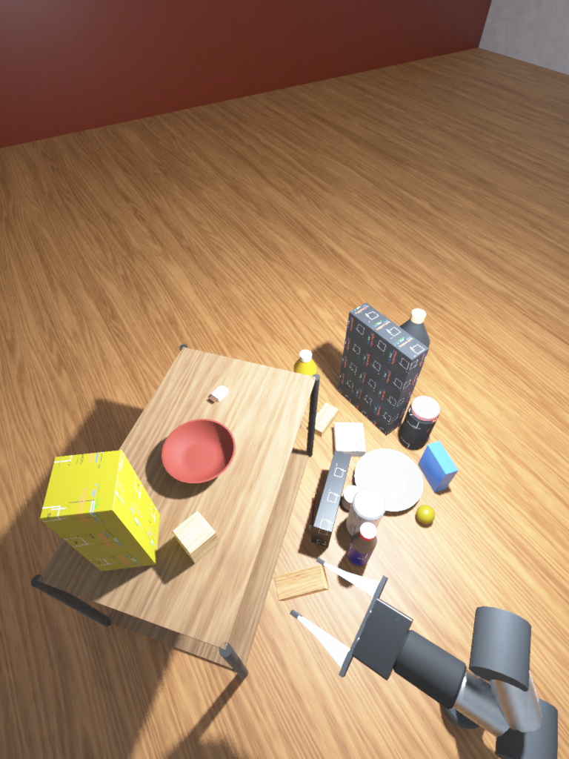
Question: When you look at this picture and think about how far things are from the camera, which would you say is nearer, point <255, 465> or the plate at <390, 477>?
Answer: point <255, 465>

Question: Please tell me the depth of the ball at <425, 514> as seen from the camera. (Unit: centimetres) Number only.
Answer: 92

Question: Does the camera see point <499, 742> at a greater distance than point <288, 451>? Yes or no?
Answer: no

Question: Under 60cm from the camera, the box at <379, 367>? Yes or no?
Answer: no

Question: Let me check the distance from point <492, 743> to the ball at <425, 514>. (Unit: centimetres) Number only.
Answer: 38

